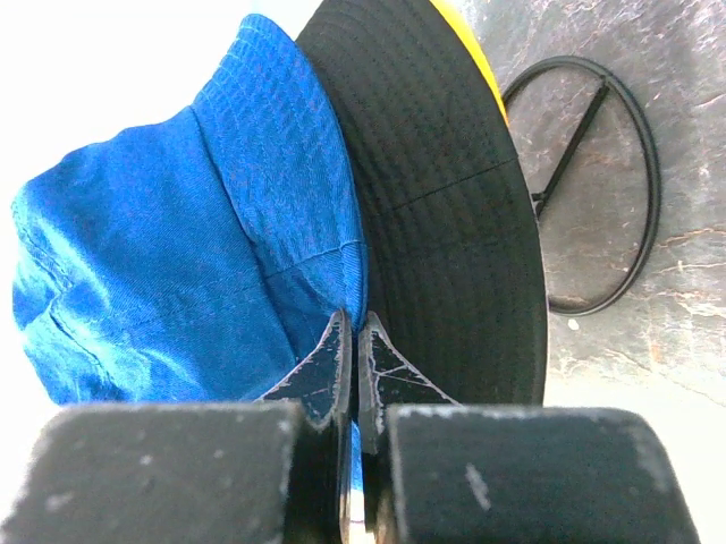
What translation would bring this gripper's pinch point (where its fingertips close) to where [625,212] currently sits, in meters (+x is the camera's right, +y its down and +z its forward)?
(0.127, -0.046, 0.059)

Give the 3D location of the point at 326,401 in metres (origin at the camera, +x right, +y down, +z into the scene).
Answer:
(-0.006, 0.022, 0.076)

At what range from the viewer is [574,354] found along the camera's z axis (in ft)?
0.86

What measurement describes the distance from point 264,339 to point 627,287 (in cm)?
17.6

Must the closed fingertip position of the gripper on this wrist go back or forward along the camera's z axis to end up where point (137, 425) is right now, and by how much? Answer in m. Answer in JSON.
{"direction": "back", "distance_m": 0.116}

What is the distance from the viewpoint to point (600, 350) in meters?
0.24

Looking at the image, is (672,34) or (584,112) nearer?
(672,34)

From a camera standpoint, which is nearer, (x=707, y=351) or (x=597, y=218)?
(x=707, y=351)

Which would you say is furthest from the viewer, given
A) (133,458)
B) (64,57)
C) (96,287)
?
(64,57)

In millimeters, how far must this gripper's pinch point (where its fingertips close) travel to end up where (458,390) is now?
41

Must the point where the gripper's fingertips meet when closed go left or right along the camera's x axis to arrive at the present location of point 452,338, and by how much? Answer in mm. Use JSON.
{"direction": "right", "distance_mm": 31}

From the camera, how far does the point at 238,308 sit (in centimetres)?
13.8

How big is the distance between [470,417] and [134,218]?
0.446ft

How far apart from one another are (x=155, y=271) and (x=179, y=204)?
0.92 inches

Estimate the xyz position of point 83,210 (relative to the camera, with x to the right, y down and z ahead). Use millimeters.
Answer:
(-87, -20, 137)

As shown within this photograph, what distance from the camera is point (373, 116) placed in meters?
0.14

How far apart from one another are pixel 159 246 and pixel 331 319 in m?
0.06

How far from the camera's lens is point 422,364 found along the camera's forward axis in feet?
0.48

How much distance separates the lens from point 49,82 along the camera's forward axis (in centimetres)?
75.2

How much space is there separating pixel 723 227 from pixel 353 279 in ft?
0.48

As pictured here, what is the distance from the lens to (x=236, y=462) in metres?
0.03

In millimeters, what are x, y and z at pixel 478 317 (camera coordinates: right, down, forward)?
(38, 15, 145)

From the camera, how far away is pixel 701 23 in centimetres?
16.2

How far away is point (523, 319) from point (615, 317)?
113mm

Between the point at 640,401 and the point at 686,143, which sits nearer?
the point at 686,143

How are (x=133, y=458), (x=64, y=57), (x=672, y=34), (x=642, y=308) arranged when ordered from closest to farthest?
(x=133, y=458) < (x=672, y=34) < (x=642, y=308) < (x=64, y=57)

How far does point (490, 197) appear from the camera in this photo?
0.452 feet
